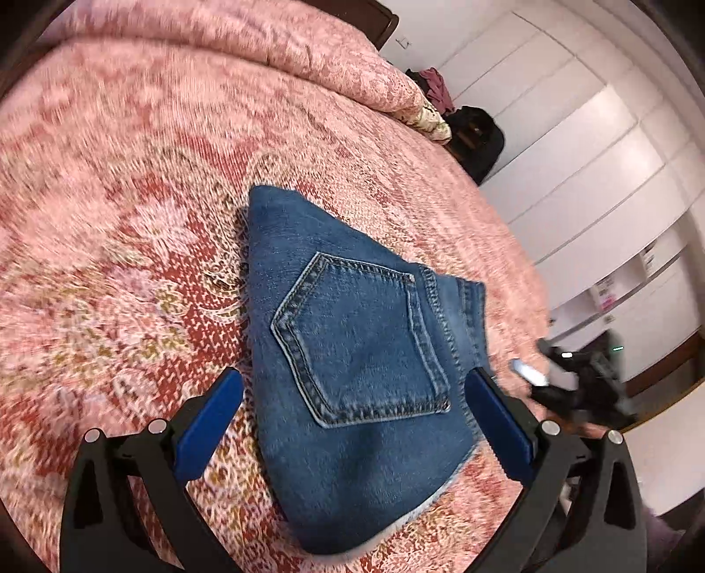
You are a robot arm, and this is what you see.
Query: Can you tell how far the bedspread at column 132, row 264 is from the camera? I need it in cm. Answer in a sentence.
Result: The camera is separated from the bedspread at column 132, row 264 by 12 centimetres.
Query: Does the point at column 440, row 469 appear closer to the camera than the point at column 544, row 180 in this picture?
Result: Yes
Query: Out of the point at column 229, row 79 and the folded jeans at column 353, row 352, which one is the farther away? Answer in a sentence.
Result: Comparing how far the point at column 229, row 79 and the folded jeans at column 353, row 352 are from the camera, the farther is the point at column 229, row 79.
Query: Guess how far the point at column 430, row 474 is from the lens. I need it in cm. Answer in a sentence.
Result: The distance between the lens and the point at column 430, row 474 is 14 centimetres.
